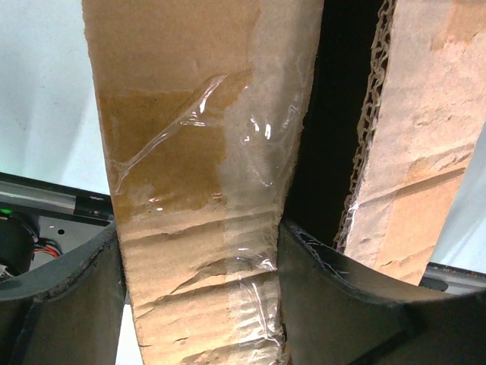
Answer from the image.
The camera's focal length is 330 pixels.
Query: Along the approach direction, how far is the cardboard at (444, 39) past the fingertips? Reply in plain English.
Result: Around 1.9 cm forward.
Query: Camera view: the cardboard at (444, 39) left or right of the gripper? Reply in plain English.
Result: The answer is right.
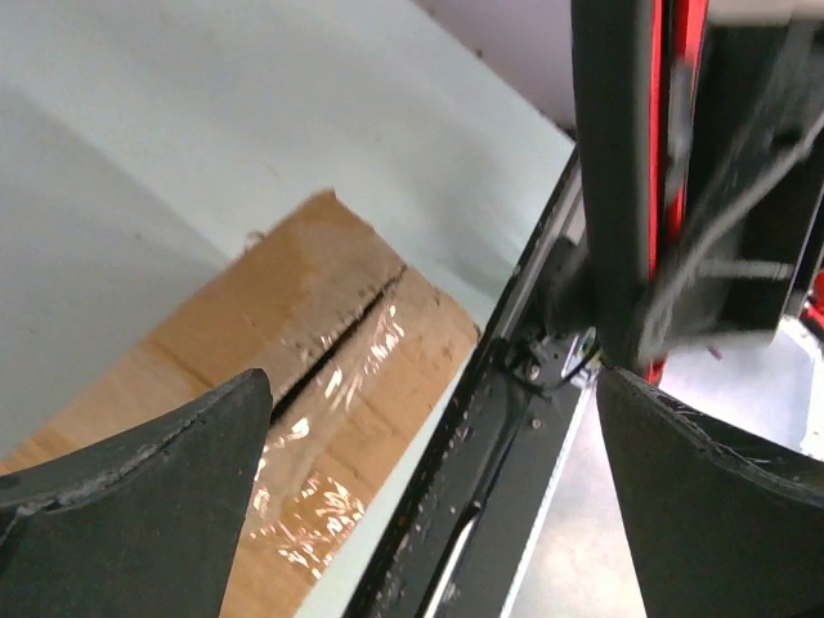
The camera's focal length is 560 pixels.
Query: Along the approach direction, how far is the box at (318, 312) past the fingertips? Reply in plain English.
Result: Around 10.3 cm forward.
Query: Camera view: the box at (318, 312) left or right of the gripper? Reply in plain English.
Result: The answer is left.
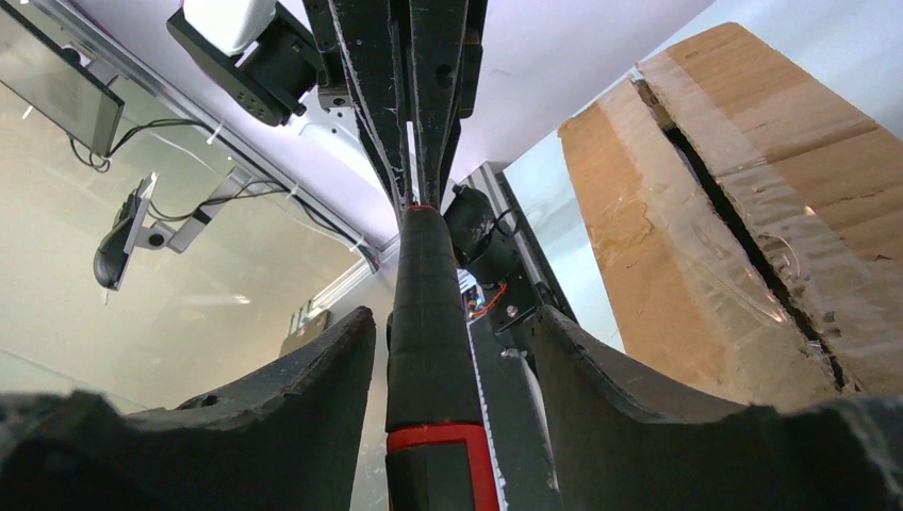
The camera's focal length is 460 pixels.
Query: Along the approach direction, how far is the box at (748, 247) past the fingertips? Reply in plain English.
Result: Around 5.0 cm forward.
Query: Camera view: the box left or right of the gripper? Reply in plain English.
Result: The answer is right.
